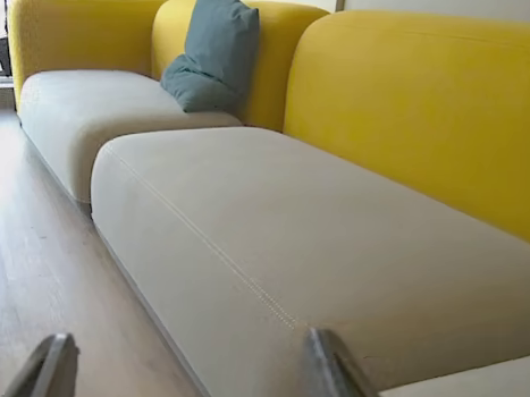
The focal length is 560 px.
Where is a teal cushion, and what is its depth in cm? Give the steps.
Pixel: (213, 50)
Edges: (192, 113), (244, 3)
Apparent size = √((244 - 192)² + (113 - 3)²) = 122 px
True size ≈ 35.7 cm
Distance = focal length · true size / apparent size = 560 · 35.7 / 122 = 163.9 cm
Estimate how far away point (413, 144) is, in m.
1.205
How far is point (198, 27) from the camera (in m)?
1.887
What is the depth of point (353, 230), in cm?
90.5
